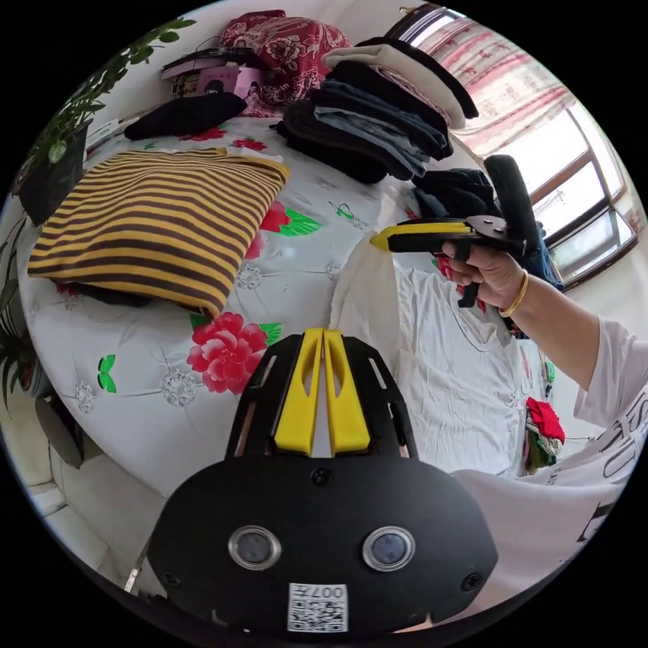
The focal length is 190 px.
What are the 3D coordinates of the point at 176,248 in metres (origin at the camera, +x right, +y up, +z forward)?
(-0.140, 0.076, 0.136)

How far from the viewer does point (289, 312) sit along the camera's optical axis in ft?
0.77

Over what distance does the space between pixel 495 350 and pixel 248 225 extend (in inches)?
28.15

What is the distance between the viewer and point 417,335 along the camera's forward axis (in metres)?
0.31

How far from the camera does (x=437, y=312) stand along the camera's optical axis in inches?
14.28

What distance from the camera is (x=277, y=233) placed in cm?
26.3

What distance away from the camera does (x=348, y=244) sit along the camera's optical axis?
319 mm

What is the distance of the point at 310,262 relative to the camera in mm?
270

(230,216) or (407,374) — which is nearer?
(230,216)

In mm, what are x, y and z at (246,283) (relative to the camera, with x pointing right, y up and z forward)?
(-99, 56, 221)

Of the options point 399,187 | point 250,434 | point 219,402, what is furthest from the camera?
point 399,187

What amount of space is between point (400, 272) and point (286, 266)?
0.23 metres

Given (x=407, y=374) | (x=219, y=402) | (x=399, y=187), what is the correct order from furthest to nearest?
(x=399, y=187)
(x=407, y=374)
(x=219, y=402)

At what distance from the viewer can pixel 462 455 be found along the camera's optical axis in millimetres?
272

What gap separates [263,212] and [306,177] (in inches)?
8.76

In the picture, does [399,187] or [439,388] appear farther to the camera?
[399,187]

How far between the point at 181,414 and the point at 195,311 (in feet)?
0.36

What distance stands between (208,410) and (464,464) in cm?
46.3

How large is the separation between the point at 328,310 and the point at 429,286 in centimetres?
26.4

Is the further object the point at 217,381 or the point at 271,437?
the point at 217,381

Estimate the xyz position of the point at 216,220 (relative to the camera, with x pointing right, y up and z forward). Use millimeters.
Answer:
(-121, 121, 170)

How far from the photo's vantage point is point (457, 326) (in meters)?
0.39

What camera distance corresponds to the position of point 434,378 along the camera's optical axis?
300 millimetres
